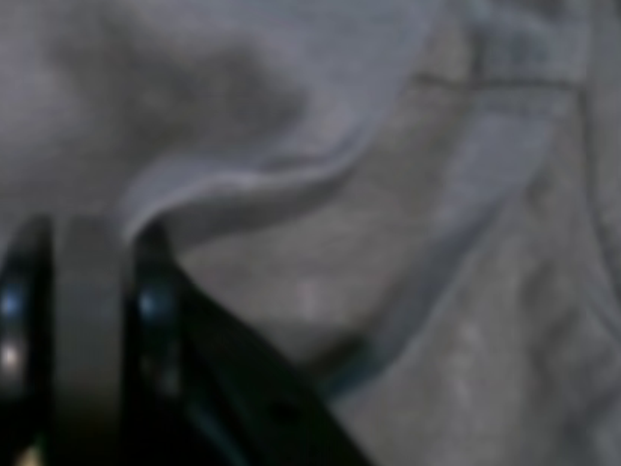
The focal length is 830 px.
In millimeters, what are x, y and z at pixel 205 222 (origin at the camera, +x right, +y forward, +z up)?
(-17, 136, 2)

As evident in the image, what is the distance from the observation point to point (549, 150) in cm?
15.7

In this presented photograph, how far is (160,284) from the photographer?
97 millimetres

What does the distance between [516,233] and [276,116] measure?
1.85 inches

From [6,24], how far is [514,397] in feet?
0.352

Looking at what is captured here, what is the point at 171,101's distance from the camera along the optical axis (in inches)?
5.28

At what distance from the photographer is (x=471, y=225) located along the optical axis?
15.4 cm

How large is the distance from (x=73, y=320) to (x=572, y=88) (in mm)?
103

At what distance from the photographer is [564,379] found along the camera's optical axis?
157mm

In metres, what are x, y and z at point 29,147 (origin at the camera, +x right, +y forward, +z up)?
(-0.044, 0.126, 0.014)

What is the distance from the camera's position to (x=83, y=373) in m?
0.085

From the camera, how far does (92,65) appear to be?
0.132 m

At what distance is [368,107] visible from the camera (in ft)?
0.482

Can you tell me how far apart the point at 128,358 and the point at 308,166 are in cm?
6.0

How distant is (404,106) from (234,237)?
0.117 feet

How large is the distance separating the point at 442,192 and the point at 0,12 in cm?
8.0

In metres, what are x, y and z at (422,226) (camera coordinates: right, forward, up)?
(0.018, 0.153, 0.000)

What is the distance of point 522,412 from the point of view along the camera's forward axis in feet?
0.511
